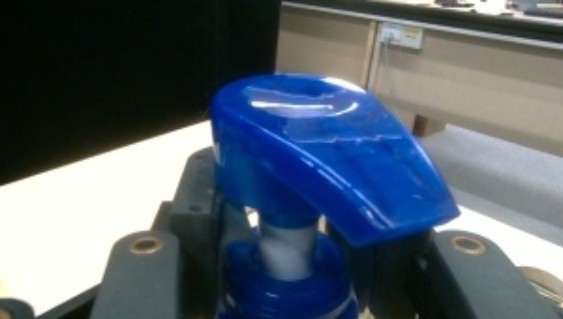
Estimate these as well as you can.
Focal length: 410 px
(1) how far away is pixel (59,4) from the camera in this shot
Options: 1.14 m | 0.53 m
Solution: 1.14 m
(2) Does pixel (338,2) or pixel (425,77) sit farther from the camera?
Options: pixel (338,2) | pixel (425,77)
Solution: pixel (425,77)
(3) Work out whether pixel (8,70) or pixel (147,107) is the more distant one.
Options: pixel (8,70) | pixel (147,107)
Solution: pixel (147,107)
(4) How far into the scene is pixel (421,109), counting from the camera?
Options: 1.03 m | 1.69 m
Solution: 1.69 m
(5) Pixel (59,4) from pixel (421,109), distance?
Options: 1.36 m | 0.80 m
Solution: 1.36 m
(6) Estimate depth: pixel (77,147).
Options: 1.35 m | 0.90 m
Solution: 1.35 m
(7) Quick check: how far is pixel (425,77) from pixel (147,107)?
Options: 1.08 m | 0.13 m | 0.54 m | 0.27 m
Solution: 1.08 m
